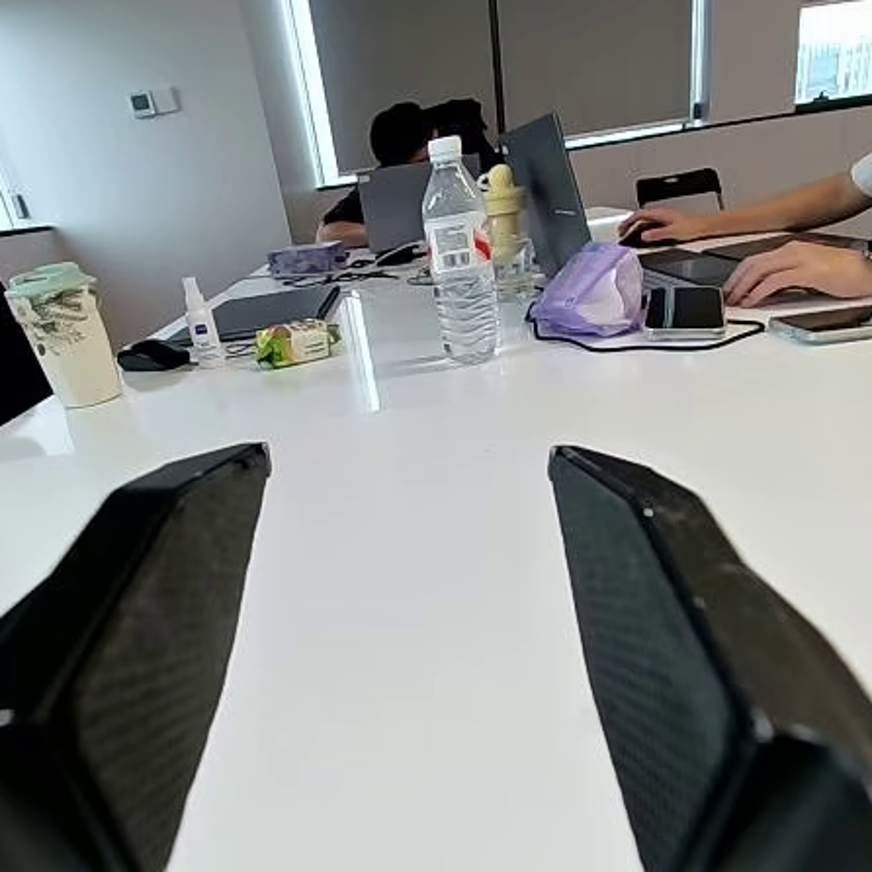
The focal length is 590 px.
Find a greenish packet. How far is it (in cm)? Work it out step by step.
Position in the image: (300, 345)
Endpoints: (257, 350), (334, 336)
Span in the image = √((334 − 257)² + (350 − 336)²) = 78 px
Real span ≈ 9.6 cm
Depth = focal length × real span / span in the image = 590 × 9.6 / 78 = 72.6 cm
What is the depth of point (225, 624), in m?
0.08
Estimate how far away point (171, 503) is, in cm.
7.1
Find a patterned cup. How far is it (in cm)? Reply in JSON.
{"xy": [67, 337], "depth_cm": 63.9}
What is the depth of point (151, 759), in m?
0.06
